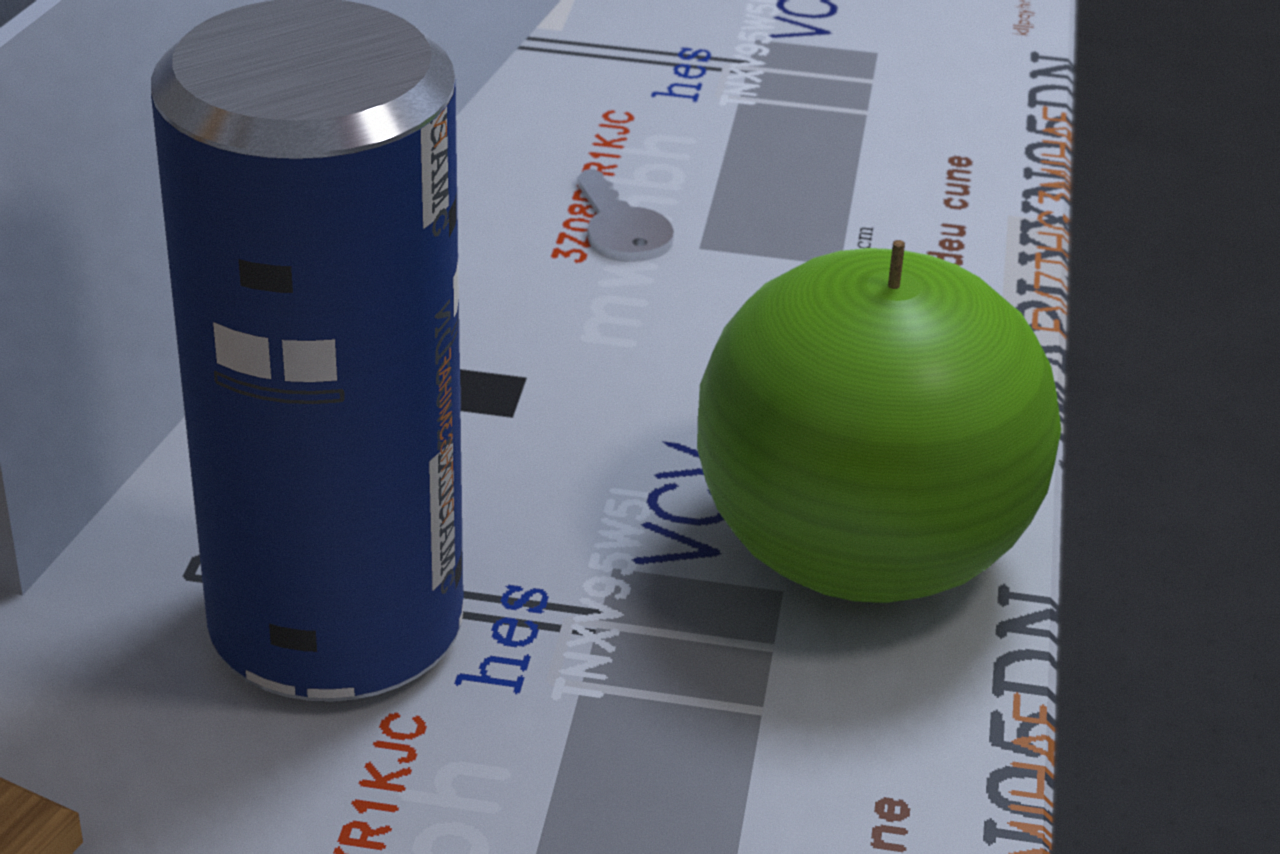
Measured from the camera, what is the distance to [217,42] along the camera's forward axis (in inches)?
15.87

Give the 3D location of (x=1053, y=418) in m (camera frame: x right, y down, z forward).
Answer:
(0.085, -0.002, 0.470)

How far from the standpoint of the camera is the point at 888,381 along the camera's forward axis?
0.449 metres

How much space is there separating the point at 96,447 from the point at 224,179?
13.2 cm

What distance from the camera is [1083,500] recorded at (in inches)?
59.21

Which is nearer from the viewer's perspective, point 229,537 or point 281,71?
point 281,71

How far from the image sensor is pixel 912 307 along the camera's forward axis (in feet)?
1.506

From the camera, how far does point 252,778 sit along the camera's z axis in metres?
0.445

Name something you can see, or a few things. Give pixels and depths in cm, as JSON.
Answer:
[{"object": "key", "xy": [623, 223], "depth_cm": 60.6}]

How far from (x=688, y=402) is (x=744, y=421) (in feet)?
0.291

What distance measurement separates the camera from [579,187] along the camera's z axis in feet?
2.054

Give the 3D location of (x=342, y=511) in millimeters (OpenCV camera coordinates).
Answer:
(-56, 16, 429)

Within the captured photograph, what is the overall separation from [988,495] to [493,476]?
12.3cm

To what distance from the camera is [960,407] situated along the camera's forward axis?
17.72 inches

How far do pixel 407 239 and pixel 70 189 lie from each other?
0.325 feet

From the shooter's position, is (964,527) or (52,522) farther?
(52,522)

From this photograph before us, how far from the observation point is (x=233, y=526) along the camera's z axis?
0.436 meters

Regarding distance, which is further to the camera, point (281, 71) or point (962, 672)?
point (962, 672)
